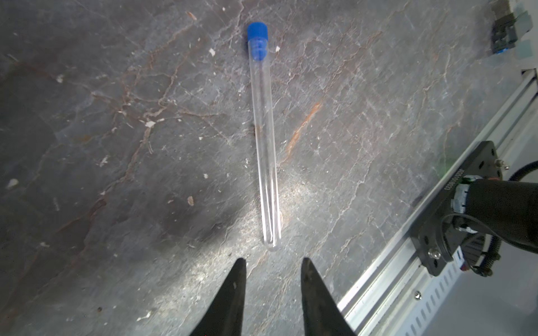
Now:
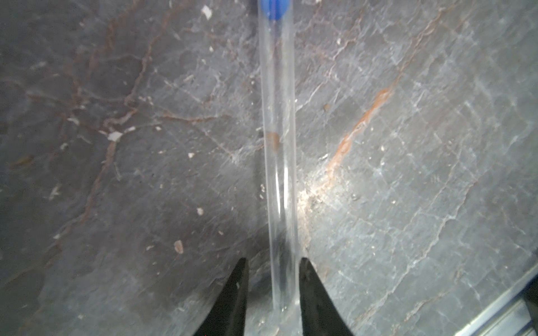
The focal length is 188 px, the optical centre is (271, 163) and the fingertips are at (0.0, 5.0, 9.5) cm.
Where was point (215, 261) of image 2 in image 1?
[215, 211]
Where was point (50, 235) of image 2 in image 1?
[98, 192]
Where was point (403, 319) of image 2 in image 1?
[339, 251]
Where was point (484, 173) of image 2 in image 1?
[377, 155]
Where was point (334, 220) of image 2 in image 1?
[292, 183]
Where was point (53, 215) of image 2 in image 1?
[102, 177]
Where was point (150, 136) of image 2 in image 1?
[174, 125]
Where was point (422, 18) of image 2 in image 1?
[335, 64]
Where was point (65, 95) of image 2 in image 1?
[118, 96]
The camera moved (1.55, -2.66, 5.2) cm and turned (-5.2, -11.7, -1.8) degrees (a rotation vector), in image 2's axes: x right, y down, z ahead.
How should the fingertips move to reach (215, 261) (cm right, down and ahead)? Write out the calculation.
Same point in image 1: (215, 211)
Lens distortion: small
With the camera's turn undone = (215, 211) rotated by (5.2, 11.7, 1.8) degrees = (254, 191)
Parallax in y = 191 - 261 = -70 px
Pixels from centre = 191 - 163 = 28 px
Depth = (focal length × move down - pixels from centre × move ahead) / parallax = (188 × (-2.66) - 28 × 5.2) / (-70) = (-500.08 - 145.6) / (-70) = -645.68 / (-70) = 9.2 cm
Right of the camera ≈ -2.7 cm
Down from the camera ≈ 4.5 cm
From the fingertips = (right, down, depth) - fingertips = (-2.7, 4.5, 9.2) - (0.0, 5.0, 9.5) = (-2.7, -0.5, -0.3) cm
Between the fingers? maybe
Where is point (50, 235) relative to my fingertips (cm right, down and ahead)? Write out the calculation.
Same point in image 1: (98, 192)
Lens distortion: small
With the camera's turn undone = (98, 192) rotated by (5.2, 11.7, 1.8) degrees = (159, 168)
Parallax in x = 159 - 50 = 109 px
Pixels from centre = 159 - 271 = -112 px
Depth = (focal length × move right - pixels from centre × move ahead) / parallax = (188 × 1.55 - (-112) × 5.2) / 109 = (291.4 - (-582.4)) / 109 = 873.8 / 109 = 8.0 cm
Right of the camera ≈ -9.4 cm
Down from the camera ≈ 2.9 cm
From the fingertips = (right, down, depth) - fingertips = (-9.4, 2.9, 8.0) - (0.0, 5.0, 9.5) = (-9.4, -2.1, -1.5) cm
Between the fingers? no
